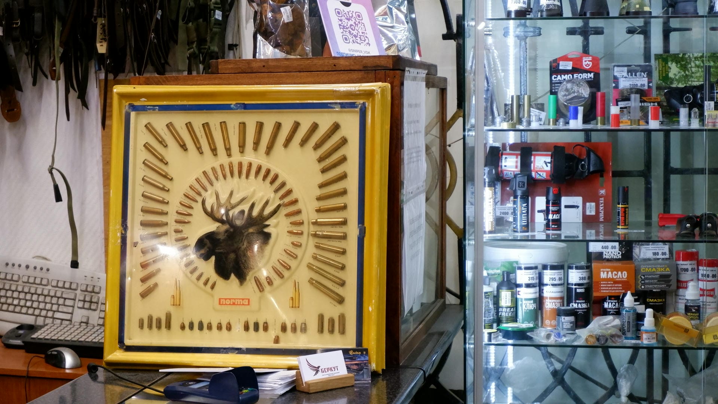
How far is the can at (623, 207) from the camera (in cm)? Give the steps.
Edges: (622, 186), (623, 229)
Actual size ≈ 9.6 cm
Size in pixels = sqrt((623 - 622)^2 + (229 - 186)^2) = 43 px
Focal length ≈ 1290 px
Depth = focal length * actual size / size in pixels = 1290 * 9.6 / 43 = 288.0 cm
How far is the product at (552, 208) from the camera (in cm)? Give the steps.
Edges: (553, 186), (553, 231)
Actual size ≈ 9.9 cm
Size in pixels = 231 - 186 = 45 px
Depth = focal length * actual size / size in pixels = 1290 * 9.9 / 45 = 283.8 cm
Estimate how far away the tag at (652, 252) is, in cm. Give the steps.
Edges: (639, 252), (669, 251)
Actual size ≈ 6.9 cm
Size in pixels = sqrt((669 - 639)^2 + (252 - 251)^2) = 30 px
Depth = focal length * actual size / size in pixels = 1290 * 6.9 / 30 = 296.7 cm
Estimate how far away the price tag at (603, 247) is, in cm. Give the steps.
Edges: (588, 247), (619, 247)
Actual size ≈ 7.0 cm
Size in pixels = 619 - 588 = 31 px
Depth = focal length * actual size / size in pixels = 1290 * 7.0 / 31 = 291.3 cm
